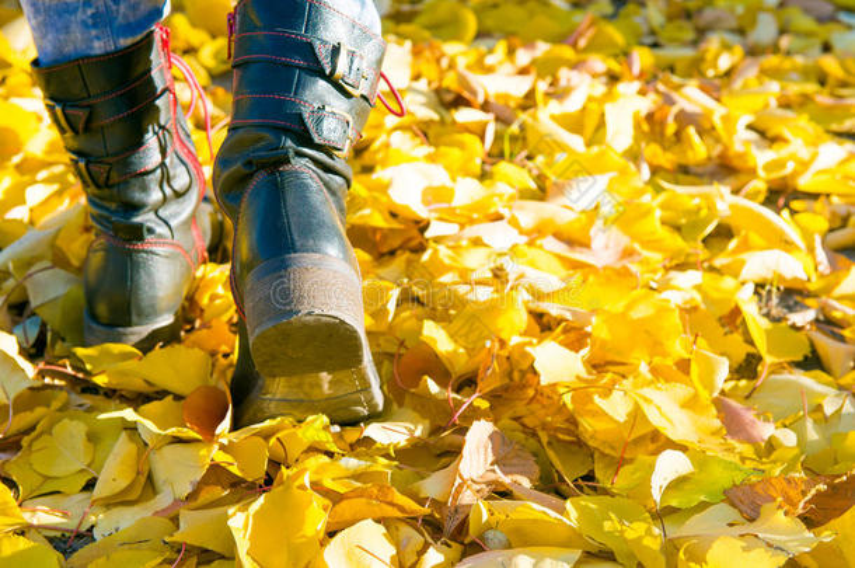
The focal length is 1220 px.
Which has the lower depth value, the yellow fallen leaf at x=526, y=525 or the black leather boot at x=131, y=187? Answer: That's the yellow fallen leaf.
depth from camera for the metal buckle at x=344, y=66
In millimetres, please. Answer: That's 820 mm.
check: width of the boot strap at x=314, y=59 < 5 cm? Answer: Yes
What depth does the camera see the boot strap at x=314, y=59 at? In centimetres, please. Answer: Approximately 81.3 cm.
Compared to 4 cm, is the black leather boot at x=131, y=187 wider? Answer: Yes
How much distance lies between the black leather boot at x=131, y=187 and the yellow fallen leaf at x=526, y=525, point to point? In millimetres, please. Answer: About 400 mm apart.
